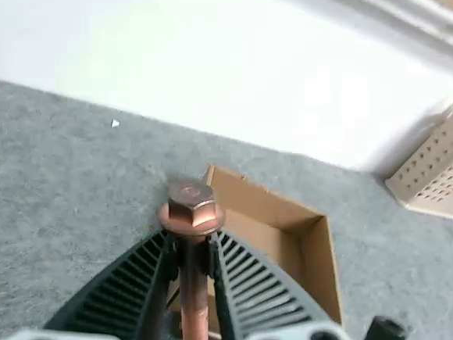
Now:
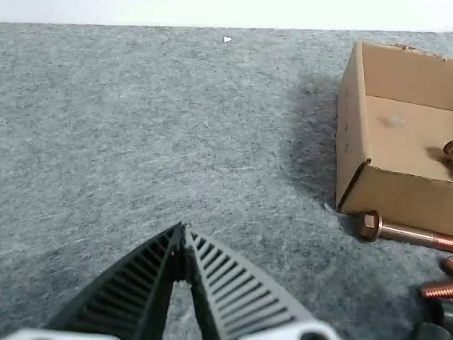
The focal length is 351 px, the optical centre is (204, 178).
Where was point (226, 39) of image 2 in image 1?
[114, 123]
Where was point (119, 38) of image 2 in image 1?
[10, 99]
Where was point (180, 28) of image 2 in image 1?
[75, 101]
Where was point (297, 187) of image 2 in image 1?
hidden
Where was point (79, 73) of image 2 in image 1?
out of view
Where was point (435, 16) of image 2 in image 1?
[281, 139]
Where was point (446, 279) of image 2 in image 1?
out of view
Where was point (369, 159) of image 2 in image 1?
hidden
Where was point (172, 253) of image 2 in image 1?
on the gripper
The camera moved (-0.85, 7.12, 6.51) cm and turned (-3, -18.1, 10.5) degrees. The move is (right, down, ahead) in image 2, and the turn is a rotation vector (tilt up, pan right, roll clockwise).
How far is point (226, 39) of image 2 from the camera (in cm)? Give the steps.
Same point in image 1: (114, 123)
Lens distortion: small
Corrected for the turn = (114, 123) rotated by (3, 18.1, -10.5) degrees = (216, 113)
Parallax in y = 113 - 39 = 74 px
Pixels from centre = 113 - 178 = -65 px
Depth = (focal length * move down - pixels from centre * move ahead) / parallax = (351 * 7.12 - (-65) * 6.51) / 74 = (2499.12 - (-423.15)) / 74 = 2922.27 / 74 = 39.5 cm
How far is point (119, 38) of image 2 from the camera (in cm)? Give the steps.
Same point in image 1: (10, 99)
Lens distortion: small
Corrected for the turn = (10, 99) rotated by (3, 18.1, -10.5) degrees = (124, 113)
Parallax in y = 113 - 38 = 75 px
Pixels from centre = 113 - 178 = -65 px
Depth = (focal length * move down - pixels from centre * move ahead) / parallax = (351 * 7.12 - (-65) * 6.51) / 75 = (2499.12 - (-423.15)) / 75 = 2922.27 / 75 = 39.0 cm
